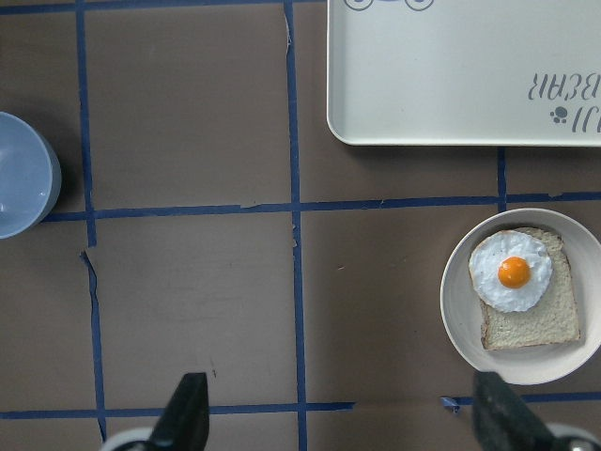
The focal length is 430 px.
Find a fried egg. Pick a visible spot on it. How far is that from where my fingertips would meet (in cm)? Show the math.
Where the fingertips would meet: at (336, 383), depth ≈ 16.0 cm
Fried egg: at (510, 263), depth ≈ 47.8 cm
Ahead = object depth − fingertip depth = 47.8 − 16.0 = 31.8 cm
Right of the fingertips ≈ 21.4 cm
Down from the fingertips ≈ -1.6 cm
Distance = √(ahead² + right² + down²) = √(31.8² + 21.4² + (-1.6)²) = 38.4 cm
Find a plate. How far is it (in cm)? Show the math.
Position in the image: (529, 365)
Opposite edges: (520, 209), (520, 383)
Span in the image = 383 − 209 = 174 px
Physical span ≈ 20.0 cm
Distance from the camera = focal length × physical span ÷ span in the image = 430 × 20.0 ÷ 174 = 49.4 cm
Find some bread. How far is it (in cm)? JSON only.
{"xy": [549, 323], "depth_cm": 49.5}
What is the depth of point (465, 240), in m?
0.49
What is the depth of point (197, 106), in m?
0.50
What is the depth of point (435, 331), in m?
0.51
